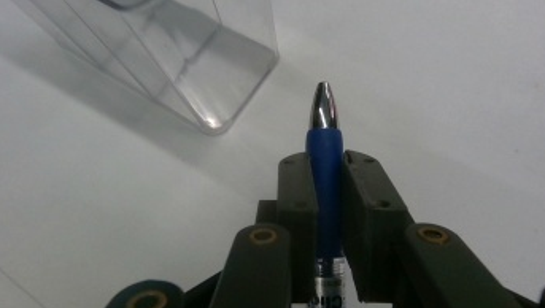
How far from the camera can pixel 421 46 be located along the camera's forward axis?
0.182 meters

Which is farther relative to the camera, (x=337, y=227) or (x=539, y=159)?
(x=539, y=159)

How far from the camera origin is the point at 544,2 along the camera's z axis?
182 millimetres

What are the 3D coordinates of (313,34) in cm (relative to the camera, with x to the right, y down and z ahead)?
(2.3, -6.7, 19.3)

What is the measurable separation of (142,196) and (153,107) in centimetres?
4.9

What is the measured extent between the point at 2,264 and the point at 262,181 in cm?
12.7

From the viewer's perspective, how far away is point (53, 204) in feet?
0.574

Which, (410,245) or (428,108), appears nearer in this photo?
(410,245)

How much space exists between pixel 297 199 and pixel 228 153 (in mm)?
99

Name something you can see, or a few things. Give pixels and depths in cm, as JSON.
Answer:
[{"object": "blue pen", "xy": [323, 154], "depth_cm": 9.7}]

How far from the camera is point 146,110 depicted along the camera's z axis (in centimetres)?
18.8

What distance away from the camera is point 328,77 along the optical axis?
0.182 m

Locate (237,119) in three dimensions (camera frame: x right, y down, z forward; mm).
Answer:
(-18, -17, 179)

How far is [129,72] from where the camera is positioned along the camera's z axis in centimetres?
16.0

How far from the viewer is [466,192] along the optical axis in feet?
0.496

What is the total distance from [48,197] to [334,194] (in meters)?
0.152

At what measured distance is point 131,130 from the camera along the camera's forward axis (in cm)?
18.5
